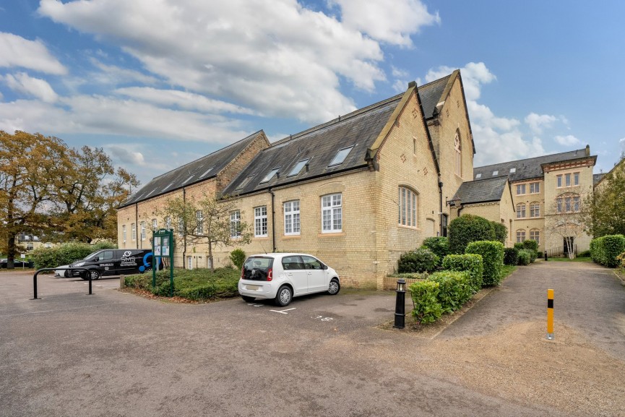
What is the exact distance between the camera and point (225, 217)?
58.5 feet

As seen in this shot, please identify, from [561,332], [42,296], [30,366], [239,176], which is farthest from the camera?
[239,176]

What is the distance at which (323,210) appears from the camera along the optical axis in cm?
1541

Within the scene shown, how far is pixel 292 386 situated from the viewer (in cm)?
450

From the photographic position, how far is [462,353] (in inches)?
229

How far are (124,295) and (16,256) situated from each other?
38.6 meters

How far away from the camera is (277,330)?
7.32 meters

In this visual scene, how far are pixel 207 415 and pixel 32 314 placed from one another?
8839 mm

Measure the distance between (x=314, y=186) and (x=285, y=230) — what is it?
310cm

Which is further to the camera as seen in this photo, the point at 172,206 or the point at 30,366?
the point at 172,206

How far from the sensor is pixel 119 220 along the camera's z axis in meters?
38.4

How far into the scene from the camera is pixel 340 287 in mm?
13734

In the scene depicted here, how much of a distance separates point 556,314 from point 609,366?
3425 millimetres

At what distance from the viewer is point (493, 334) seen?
22.5ft

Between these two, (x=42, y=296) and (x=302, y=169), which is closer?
(x=42, y=296)

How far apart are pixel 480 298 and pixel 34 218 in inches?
1660

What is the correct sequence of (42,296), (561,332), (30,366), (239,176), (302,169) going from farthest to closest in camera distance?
(239,176)
(302,169)
(42,296)
(561,332)
(30,366)

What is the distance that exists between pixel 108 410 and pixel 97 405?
0.23 m

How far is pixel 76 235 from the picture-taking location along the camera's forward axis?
3822 cm

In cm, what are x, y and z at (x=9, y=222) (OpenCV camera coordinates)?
(-3083, 139, 3384)

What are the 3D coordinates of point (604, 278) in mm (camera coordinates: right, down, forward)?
(12362, 2968, 14109)

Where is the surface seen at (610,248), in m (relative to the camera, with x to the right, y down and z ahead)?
(16.63, 2.22, 18.61)
